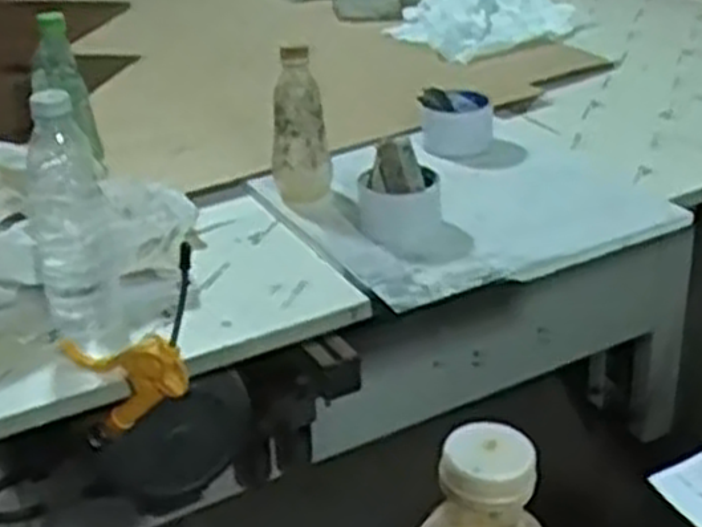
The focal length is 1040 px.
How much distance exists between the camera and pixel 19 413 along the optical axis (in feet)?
2.758

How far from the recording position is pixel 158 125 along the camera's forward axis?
4.815 feet

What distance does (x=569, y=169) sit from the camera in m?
1.189

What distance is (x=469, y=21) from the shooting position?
1.677 metres

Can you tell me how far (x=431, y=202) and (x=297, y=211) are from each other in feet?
0.581

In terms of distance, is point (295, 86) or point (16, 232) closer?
point (16, 232)

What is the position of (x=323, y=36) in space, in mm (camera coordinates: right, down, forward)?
(-48, -387, 1780)

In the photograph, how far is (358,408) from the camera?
5.252 feet

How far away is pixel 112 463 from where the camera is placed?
1003 millimetres

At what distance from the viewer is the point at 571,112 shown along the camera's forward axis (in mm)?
1369

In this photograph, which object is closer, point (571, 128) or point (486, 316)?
point (571, 128)

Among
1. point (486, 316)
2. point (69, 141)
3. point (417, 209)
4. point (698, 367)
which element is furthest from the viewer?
point (698, 367)

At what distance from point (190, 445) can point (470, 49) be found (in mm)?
799

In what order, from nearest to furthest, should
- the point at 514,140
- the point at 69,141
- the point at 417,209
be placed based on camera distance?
1. the point at 69,141
2. the point at 417,209
3. the point at 514,140

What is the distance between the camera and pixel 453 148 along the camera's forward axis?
4.051 ft

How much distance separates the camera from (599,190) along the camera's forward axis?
44.74 inches

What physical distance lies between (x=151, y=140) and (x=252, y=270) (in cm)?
44.7

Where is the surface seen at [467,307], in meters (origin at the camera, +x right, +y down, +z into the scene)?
(0.178, 0.067, 1.594)

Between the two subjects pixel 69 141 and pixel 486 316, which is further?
pixel 486 316

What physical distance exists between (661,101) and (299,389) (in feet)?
2.024

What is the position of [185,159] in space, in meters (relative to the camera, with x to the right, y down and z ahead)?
(-0.225, -0.141, 1.418)

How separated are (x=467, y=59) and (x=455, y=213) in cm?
53.9

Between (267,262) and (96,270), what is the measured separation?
0.586 feet
